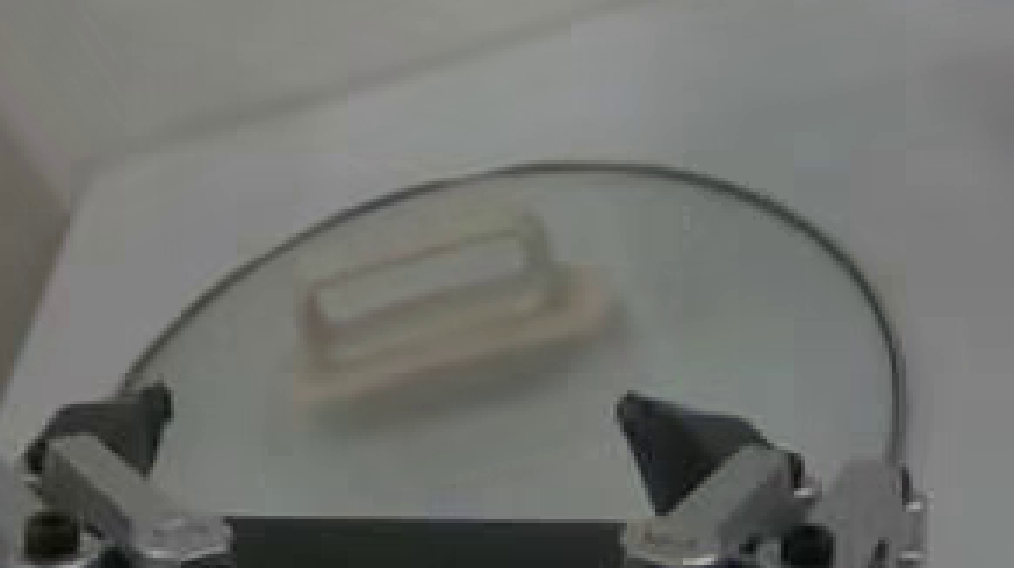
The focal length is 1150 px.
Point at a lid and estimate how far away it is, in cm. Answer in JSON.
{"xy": [398, 371], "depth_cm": 36.4}
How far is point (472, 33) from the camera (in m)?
0.635
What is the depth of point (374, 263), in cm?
36.5
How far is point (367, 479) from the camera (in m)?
0.368
